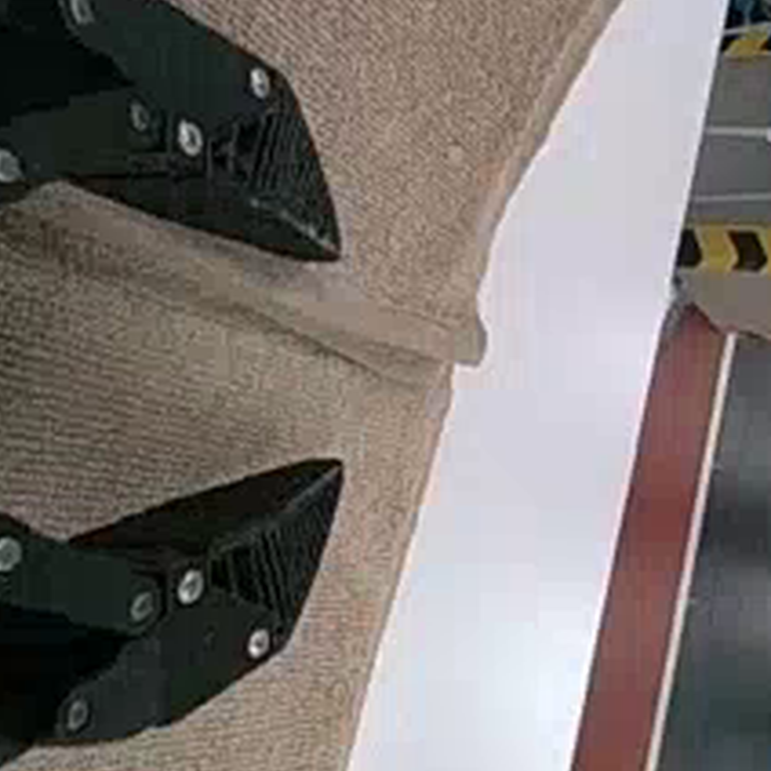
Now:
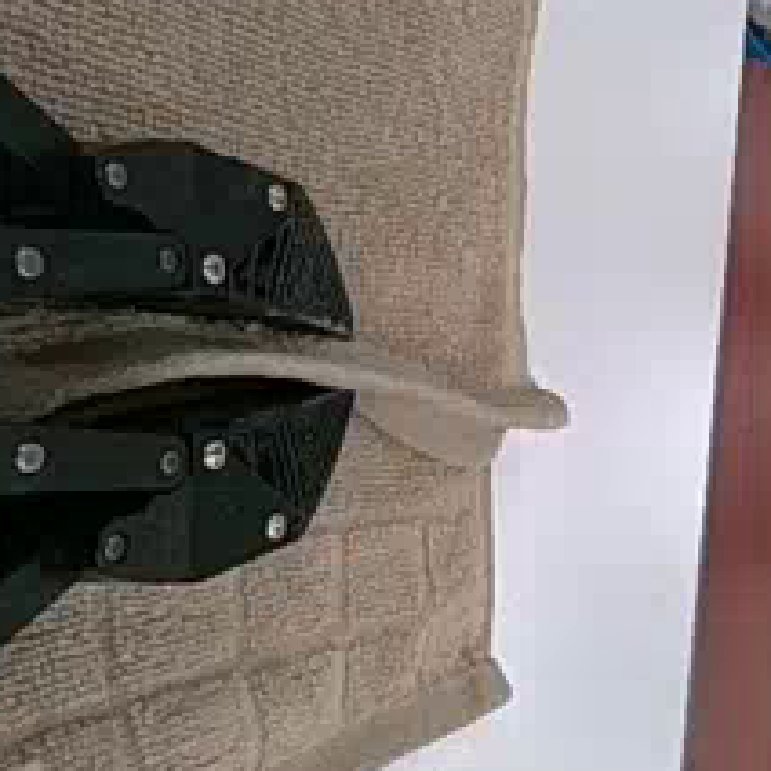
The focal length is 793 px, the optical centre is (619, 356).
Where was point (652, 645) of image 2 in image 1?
out of view
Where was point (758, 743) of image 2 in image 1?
out of view
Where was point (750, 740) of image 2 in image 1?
out of view
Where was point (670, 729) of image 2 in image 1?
out of view
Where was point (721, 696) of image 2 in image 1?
out of view
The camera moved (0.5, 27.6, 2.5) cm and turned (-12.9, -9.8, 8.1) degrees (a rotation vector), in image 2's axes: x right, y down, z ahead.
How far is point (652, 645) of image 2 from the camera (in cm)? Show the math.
Same point in image 1: out of view, so can't triangulate
Depth ≈ 37.4 cm
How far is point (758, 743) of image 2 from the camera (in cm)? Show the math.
Same point in image 1: out of view, so can't triangulate
Depth ≈ 279.3 cm
